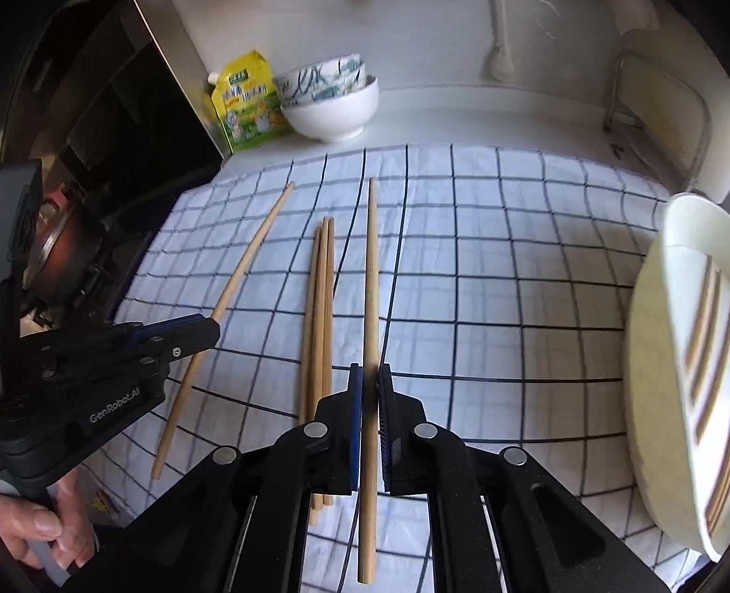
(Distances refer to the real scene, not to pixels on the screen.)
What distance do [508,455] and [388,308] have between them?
6.04 inches

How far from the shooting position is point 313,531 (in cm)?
13.5

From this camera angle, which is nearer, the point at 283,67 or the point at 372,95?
the point at 372,95

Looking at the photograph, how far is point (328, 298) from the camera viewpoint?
8.62 inches

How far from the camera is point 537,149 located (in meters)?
0.28

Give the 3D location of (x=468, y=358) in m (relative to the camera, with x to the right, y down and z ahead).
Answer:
(0.068, 0.040, 0.177)

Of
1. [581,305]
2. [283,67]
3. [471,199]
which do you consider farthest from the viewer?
[283,67]

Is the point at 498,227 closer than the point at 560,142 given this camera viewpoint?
Yes

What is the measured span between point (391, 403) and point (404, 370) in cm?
9.4

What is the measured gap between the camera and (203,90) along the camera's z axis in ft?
1.14

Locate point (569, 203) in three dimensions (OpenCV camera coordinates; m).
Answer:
(0.201, -0.094, 0.221)

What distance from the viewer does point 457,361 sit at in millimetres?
178

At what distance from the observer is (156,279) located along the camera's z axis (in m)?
0.30

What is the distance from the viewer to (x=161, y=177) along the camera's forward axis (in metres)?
0.47

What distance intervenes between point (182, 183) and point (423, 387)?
57.7cm

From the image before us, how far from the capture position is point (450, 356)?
0.18 metres

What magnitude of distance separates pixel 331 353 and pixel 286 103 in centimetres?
31.8

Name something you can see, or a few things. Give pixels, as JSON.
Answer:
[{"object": "cream oval tray", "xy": [656, 364]}, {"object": "metal rack", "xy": [647, 116]}]
